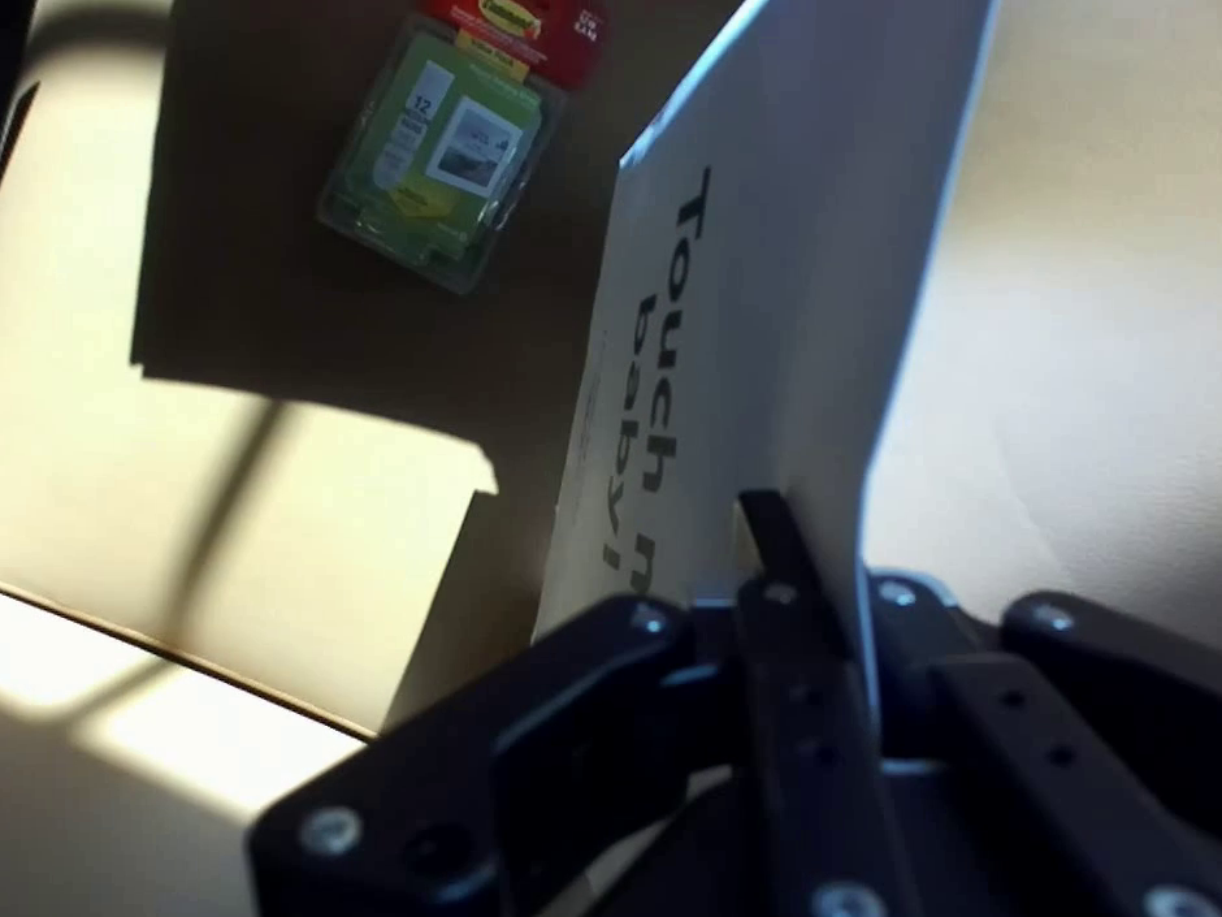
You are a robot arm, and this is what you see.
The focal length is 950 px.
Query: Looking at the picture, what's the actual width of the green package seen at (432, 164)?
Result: 9.2 cm
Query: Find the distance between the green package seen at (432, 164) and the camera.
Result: 53.1 cm
